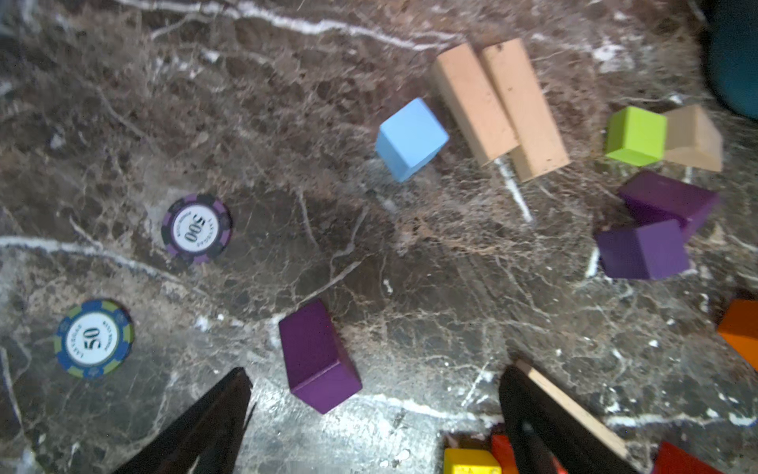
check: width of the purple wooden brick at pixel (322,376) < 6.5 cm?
yes

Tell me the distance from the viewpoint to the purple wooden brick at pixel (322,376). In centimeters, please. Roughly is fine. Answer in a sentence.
It's about 14 cm away.

